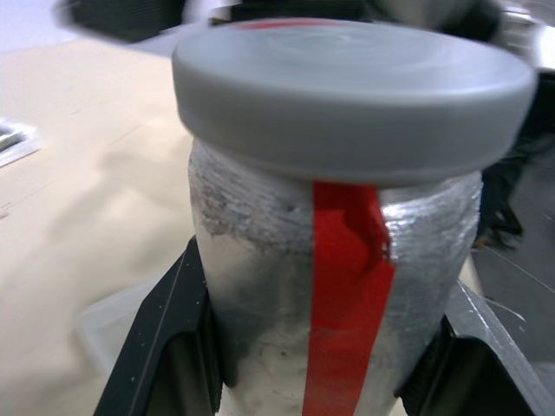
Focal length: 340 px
**Question:** depth check: point (278, 340) vs point (40, 345), which is farther
a: point (278, 340) b: point (40, 345)
**Answer:** b

**Question:** I'm wondering how far point (248, 382) is from point (338, 392).
**Answer:** 0.017 m

**Question:** Please report the distance between the lens and point (248, 382).
a: 0.092 m b: 0.066 m c: 0.047 m
**Answer:** b

**Question:** I'd like to know the distance between point (473, 308) and point (278, 340).
a: 0.209 m b: 0.037 m c: 0.066 m d: 0.118 m
**Answer:** b

